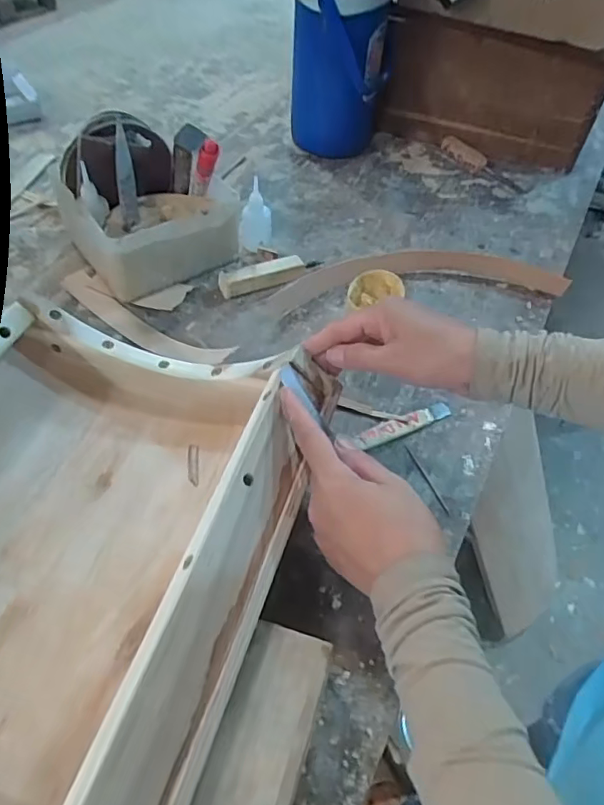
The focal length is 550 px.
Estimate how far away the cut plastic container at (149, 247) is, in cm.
61.5
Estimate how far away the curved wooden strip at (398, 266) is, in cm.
62.2
